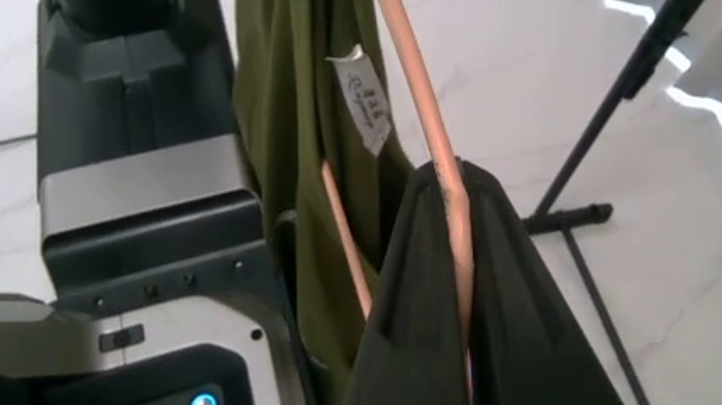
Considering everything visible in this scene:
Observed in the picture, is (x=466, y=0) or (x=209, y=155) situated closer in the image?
(x=209, y=155)

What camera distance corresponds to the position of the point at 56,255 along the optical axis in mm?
376

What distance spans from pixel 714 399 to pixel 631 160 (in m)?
0.581

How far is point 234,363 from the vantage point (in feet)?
1.157

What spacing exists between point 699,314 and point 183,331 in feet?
3.784

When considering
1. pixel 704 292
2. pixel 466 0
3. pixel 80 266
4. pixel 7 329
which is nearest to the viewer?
pixel 7 329

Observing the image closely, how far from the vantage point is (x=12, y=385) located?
267 mm

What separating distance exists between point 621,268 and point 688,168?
0.373 metres

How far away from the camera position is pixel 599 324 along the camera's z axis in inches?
43.60

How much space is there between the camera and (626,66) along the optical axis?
789 millimetres

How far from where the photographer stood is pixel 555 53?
150.0 centimetres

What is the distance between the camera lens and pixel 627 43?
1533 mm

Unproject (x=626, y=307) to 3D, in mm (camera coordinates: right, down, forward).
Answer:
(569, 225, 1132)

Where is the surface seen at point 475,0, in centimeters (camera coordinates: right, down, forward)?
(34.2, -60.2, 159.4)

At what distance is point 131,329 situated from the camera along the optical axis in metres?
0.358

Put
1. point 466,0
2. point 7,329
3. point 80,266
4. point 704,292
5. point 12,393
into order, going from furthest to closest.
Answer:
1. point 466,0
2. point 704,292
3. point 80,266
4. point 7,329
5. point 12,393

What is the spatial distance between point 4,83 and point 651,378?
157.2 cm

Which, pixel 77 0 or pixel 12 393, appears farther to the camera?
pixel 77 0

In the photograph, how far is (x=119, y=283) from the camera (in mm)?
388

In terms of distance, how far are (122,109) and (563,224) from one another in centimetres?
101.5

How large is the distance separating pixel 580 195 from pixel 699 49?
1.891 feet

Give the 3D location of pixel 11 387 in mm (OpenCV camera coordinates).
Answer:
(-162, 86, 267)

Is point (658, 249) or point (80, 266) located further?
point (658, 249)
